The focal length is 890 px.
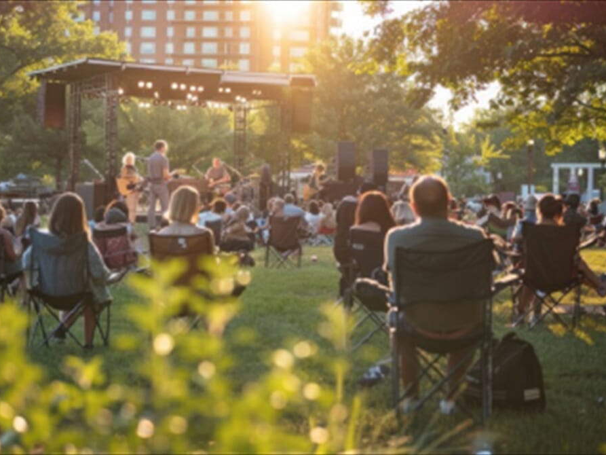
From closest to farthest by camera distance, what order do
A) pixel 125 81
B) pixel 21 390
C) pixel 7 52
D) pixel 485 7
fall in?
pixel 21 390, pixel 485 7, pixel 125 81, pixel 7 52

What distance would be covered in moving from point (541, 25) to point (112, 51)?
31099 millimetres

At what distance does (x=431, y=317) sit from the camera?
4982mm

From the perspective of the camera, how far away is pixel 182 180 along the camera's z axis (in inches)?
897

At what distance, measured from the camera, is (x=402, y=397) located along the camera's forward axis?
471cm

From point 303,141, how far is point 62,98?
26179 mm

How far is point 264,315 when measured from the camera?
30.0 ft

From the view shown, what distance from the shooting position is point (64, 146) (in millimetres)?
43543

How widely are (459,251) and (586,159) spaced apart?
7118 cm

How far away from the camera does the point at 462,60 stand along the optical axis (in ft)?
44.8

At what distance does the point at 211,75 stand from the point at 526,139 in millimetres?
8574

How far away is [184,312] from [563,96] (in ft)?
28.0

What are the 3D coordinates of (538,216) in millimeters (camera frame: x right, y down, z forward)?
(2280, -102, 8752)

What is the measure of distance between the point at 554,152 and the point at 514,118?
2500 millimetres

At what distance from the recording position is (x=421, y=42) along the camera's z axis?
15089 millimetres

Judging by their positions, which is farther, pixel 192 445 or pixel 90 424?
pixel 192 445

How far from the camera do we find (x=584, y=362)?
6.90 m

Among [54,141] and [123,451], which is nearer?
[123,451]

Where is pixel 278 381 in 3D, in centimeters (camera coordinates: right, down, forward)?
(-3, 20, 115)

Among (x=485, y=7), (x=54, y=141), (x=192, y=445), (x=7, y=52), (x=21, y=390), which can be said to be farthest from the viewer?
(x=54, y=141)

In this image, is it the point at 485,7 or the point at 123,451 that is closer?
the point at 123,451

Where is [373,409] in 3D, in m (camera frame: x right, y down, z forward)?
(0.42, 1.09, 5.36)

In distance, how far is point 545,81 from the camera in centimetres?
1741
